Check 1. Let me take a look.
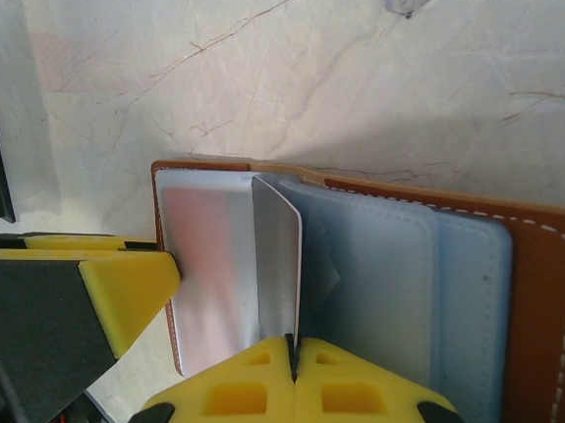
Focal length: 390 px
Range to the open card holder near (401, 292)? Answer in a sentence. I'd say 85 mm.
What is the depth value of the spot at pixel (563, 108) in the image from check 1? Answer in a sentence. The depth is 71 mm.
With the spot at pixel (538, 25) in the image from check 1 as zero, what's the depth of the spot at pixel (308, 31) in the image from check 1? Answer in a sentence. That's about 35 mm.
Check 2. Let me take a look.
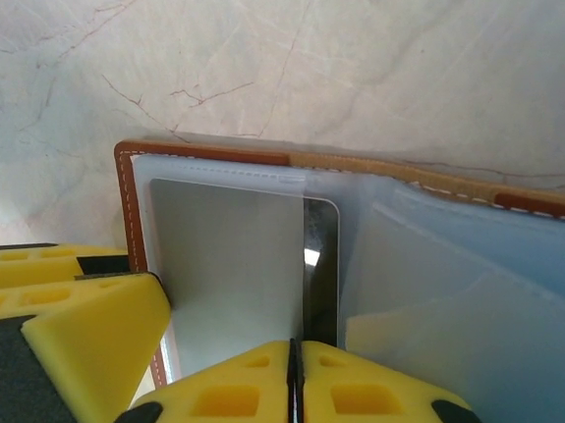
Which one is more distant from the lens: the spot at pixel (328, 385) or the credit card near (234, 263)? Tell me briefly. the credit card near (234, 263)
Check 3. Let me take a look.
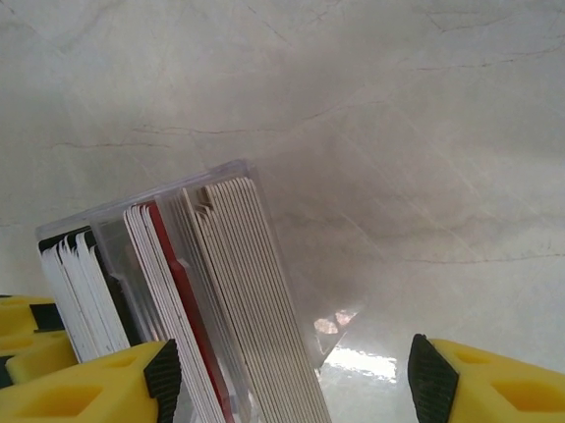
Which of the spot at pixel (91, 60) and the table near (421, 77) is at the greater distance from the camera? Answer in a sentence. The spot at pixel (91, 60) lies farther out.
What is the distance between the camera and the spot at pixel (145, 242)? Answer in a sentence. Its depth is about 113 mm.
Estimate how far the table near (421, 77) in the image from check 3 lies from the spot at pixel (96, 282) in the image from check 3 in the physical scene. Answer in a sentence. It comes to 139 mm.
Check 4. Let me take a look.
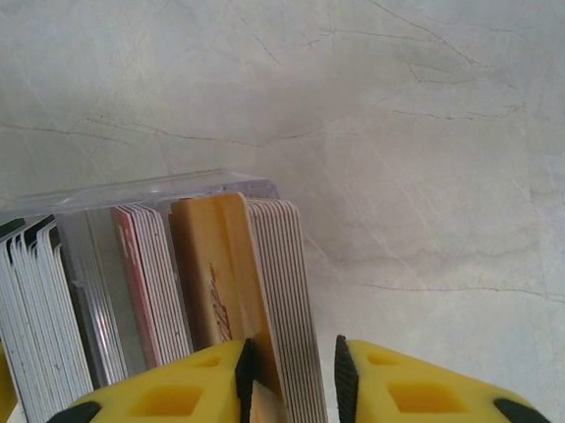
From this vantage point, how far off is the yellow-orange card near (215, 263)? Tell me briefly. Maybe 100 mm.
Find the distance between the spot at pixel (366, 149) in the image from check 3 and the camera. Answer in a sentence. That's 156 mm.
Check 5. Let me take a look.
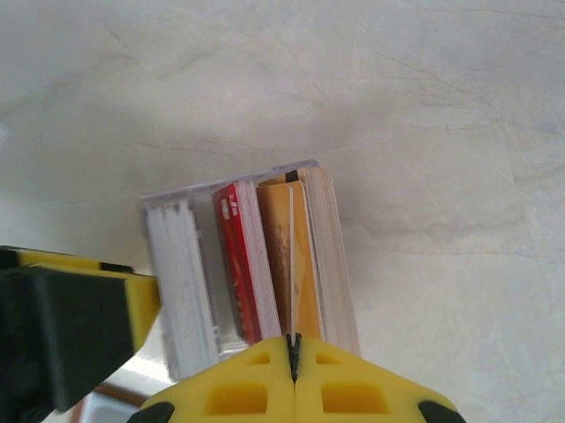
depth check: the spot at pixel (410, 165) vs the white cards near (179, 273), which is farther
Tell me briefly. The spot at pixel (410, 165), I'd say.
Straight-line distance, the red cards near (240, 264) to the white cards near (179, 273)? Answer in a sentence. The distance is about 33 mm.
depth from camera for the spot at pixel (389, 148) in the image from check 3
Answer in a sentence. That's 153 mm.
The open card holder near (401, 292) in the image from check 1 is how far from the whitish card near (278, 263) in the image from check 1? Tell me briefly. About 40 mm, straight-line.
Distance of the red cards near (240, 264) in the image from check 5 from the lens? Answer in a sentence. The camera is 186 mm from the red cards near (240, 264) in the image from check 5.
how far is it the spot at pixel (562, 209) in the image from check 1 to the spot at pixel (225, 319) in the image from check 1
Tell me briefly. Around 115 mm, point to point.
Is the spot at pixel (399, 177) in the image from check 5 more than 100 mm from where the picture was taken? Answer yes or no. Yes
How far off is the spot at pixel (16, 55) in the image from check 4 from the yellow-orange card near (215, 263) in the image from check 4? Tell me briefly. Best guess: 132 mm.
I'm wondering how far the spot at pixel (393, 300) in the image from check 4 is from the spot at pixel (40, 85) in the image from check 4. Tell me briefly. About 175 mm.
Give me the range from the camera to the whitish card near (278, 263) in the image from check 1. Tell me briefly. Approximately 114 mm.
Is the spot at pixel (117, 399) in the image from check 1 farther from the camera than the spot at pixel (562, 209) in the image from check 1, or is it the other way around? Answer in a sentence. It would be the spot at pixel (117, 399) in the image from check 1.
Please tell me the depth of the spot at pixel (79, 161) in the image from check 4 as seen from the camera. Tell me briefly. Roughly 164 mm.
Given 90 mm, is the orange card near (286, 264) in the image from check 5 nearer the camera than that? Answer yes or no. No
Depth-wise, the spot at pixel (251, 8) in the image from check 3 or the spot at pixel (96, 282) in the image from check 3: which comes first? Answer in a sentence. The spot at pixel (96, 282) in the image from check 3 is nearer.
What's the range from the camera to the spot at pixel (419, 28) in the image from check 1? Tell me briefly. Around 86 mm.
